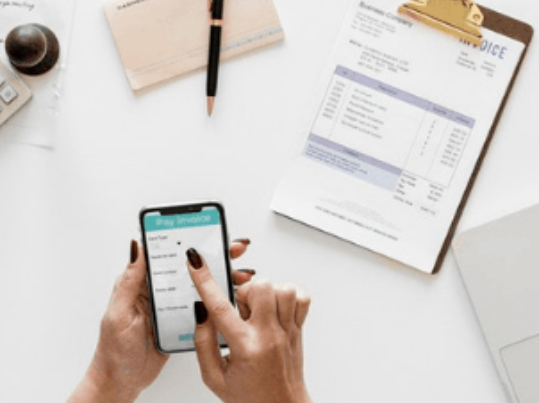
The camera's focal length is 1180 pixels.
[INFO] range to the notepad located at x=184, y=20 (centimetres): 101
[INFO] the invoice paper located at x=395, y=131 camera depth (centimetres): 102
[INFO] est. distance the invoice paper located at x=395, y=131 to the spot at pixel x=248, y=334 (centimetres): 22
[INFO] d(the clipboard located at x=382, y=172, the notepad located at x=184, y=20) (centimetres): 21
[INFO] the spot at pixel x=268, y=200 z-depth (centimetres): 102
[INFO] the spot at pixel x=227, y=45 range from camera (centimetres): 101
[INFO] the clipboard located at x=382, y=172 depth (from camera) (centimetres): 102
